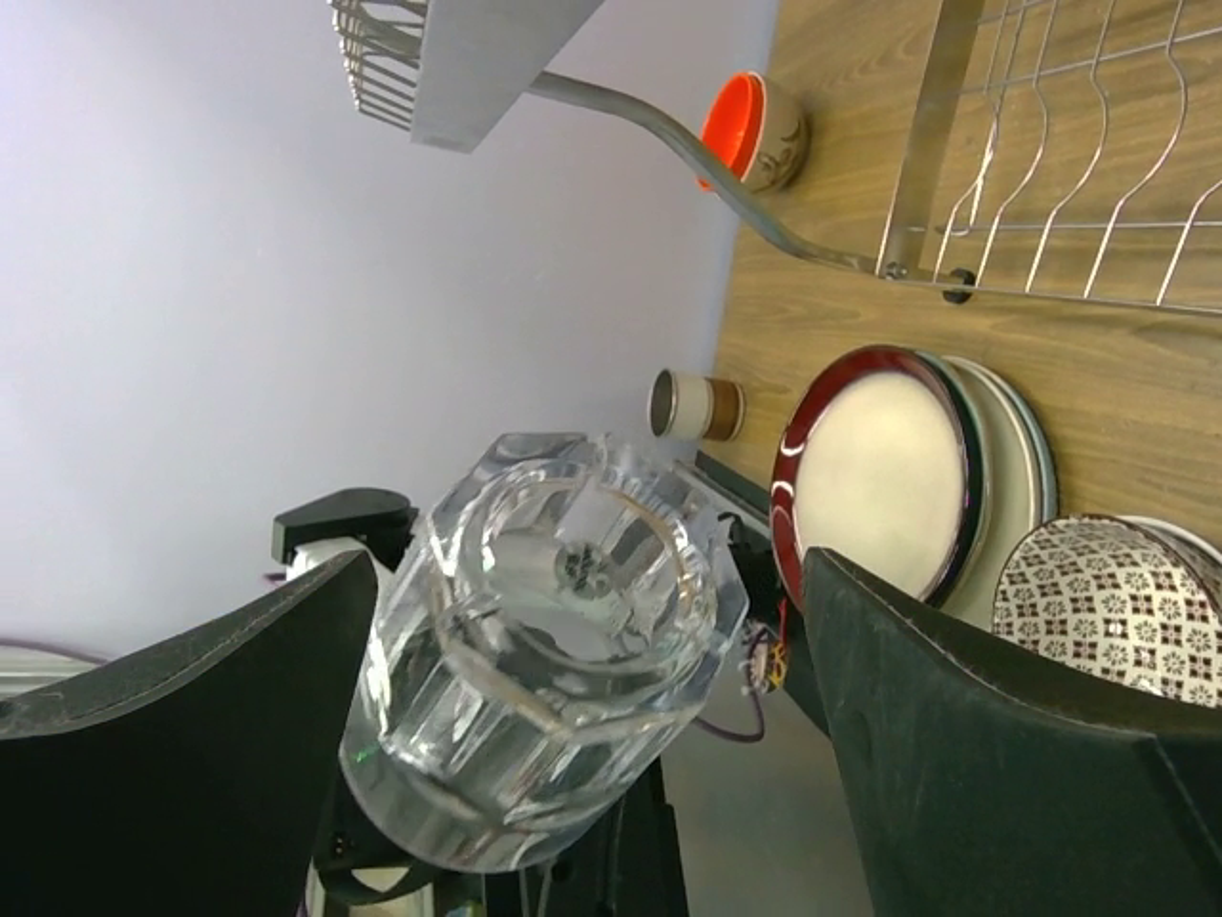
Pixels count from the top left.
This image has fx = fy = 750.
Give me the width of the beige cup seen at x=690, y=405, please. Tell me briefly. Something like 6.7 centimetres.
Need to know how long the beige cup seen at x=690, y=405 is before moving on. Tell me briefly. Best guess, 10.3 centimetres.
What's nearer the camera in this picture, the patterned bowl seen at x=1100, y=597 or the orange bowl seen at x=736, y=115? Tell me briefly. I'd say the patterned bowl.
